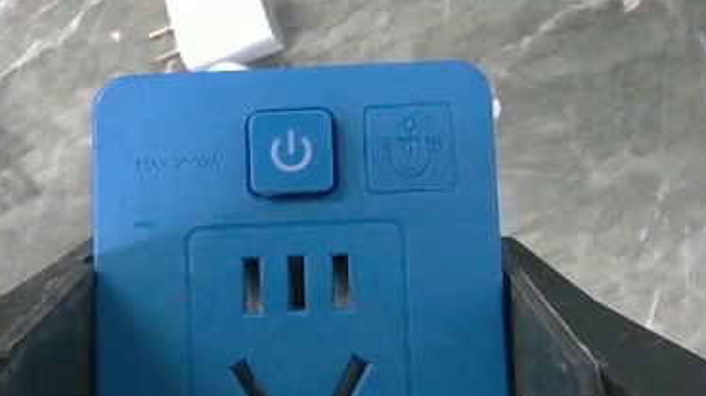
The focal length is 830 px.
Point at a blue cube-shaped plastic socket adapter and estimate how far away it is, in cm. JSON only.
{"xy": [301, 322], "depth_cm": 11.4}
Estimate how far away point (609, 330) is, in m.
0.10
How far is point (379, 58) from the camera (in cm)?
37.9
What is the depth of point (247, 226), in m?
0.12
